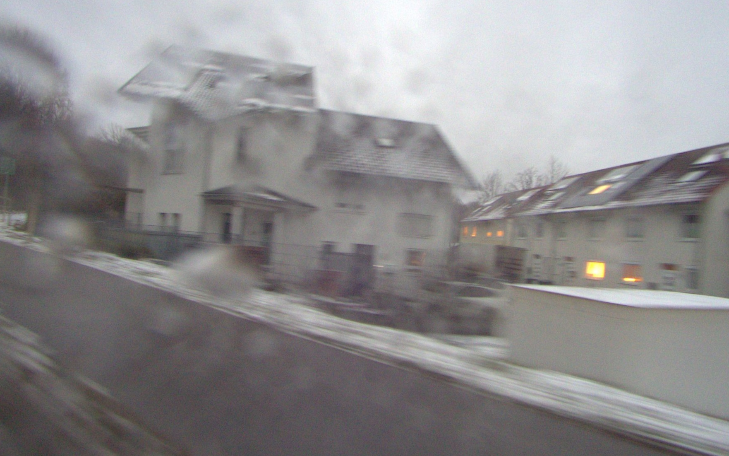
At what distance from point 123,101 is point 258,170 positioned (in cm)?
595

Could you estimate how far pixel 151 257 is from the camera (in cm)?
1180

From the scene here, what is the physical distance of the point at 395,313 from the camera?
6.95m

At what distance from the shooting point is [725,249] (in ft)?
69.1

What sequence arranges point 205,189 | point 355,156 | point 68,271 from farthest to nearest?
point 355,156 → point 205,189 → point 68,271

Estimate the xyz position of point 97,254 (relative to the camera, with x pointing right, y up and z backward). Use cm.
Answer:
(-828, -78, -1259)

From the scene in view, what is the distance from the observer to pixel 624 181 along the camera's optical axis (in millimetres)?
29240

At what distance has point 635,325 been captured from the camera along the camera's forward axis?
686cm

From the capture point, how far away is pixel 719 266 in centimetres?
2093

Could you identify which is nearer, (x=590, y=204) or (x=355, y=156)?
(x=355, y=156)

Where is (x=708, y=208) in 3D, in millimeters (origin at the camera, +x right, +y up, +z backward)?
(17630, 924, -21041)

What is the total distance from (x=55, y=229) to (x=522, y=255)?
2926 centimetres

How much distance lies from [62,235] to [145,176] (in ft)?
23.6

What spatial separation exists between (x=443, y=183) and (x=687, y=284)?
579 inches

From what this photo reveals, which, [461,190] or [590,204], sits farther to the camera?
[590,204]

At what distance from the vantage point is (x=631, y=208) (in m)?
24.8

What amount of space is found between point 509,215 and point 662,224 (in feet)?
50.1

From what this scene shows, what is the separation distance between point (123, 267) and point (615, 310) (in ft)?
34.4

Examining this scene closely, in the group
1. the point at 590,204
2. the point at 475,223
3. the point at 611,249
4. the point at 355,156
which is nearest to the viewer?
the point at 355,156

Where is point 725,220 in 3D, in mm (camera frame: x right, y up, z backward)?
(18512, 369, -21075)

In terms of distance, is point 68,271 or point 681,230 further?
point 681,230

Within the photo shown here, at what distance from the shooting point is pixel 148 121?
18.9m

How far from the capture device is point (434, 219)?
1989 cm
